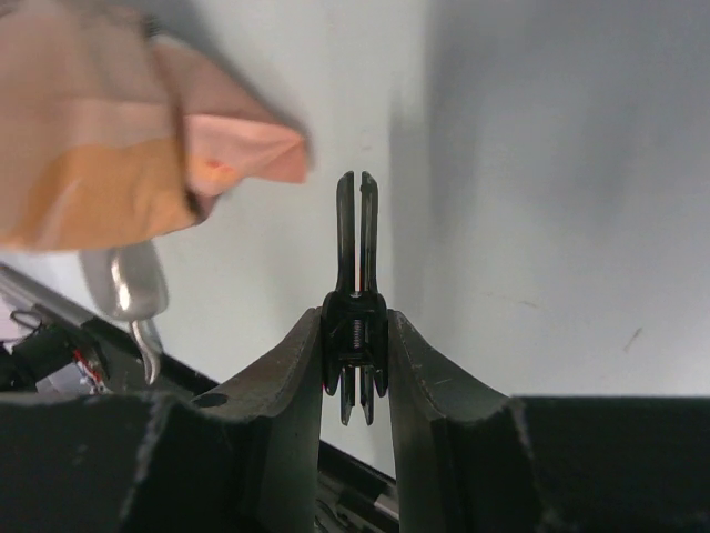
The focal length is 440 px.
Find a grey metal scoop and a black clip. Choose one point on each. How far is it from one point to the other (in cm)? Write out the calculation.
Grey metal scoop: at (124, 277), depth ≈ 36.6 cm
Black clip: at (353, 317), depth ≈ 14.5 cm
Difference in the image plane ≈ 19.8 cm
Depth difference = 36.6 − 14.5 = 22.1 cm
Straight-line distance = √(difference in the image plane² + depth difference²) = √(19.8² + 22.1²) = 29.7 cm
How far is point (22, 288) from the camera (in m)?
0.679
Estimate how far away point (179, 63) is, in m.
0.206
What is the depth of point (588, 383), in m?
0.190
